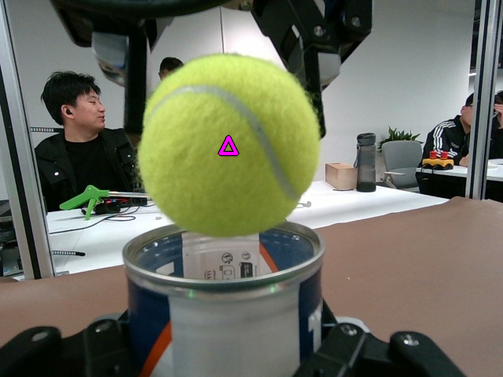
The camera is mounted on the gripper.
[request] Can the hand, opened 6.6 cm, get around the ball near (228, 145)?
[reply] Yes.
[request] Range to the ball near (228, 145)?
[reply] Around 7.8 cm.
